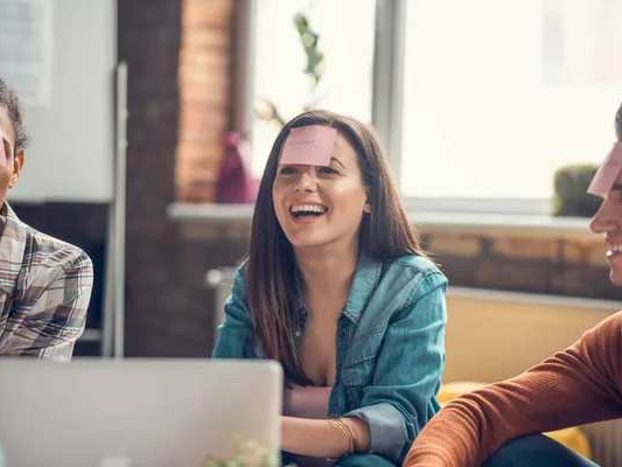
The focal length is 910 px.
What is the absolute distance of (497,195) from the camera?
301 cm

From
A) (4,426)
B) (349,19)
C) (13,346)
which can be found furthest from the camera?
(349,19)

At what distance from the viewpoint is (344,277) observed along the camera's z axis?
1.82 meters

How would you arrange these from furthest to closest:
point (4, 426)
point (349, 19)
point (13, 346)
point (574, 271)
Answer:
point (349, 19) → point (574, 271) → point (13, 346) → point (4, 426)

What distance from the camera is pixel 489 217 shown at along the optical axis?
284cm

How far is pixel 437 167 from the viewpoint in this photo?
313cm

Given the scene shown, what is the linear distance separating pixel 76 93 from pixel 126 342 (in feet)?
3.83

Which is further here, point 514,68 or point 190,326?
point 190,326

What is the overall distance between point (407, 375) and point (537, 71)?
1533 mm

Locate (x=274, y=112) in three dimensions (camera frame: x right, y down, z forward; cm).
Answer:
(-13, -43, 324)

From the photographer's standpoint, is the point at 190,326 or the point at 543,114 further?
the point at 190,326

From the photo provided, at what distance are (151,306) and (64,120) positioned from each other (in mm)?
987

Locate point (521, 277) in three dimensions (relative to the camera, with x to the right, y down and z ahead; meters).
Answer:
(0.63, 0.13, 2.71)

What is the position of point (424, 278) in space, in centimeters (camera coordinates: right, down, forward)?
(22, 9, 173)

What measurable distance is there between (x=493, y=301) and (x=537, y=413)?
109 cm

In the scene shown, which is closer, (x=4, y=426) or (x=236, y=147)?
(x=4, y=426)

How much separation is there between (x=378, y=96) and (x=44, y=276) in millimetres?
1742

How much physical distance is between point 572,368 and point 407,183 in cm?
169

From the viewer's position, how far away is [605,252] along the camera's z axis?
8.29 feet

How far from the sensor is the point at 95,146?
291cm

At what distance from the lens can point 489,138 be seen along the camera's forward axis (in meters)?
2.99

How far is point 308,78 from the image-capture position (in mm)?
3455

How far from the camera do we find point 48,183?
289 cm
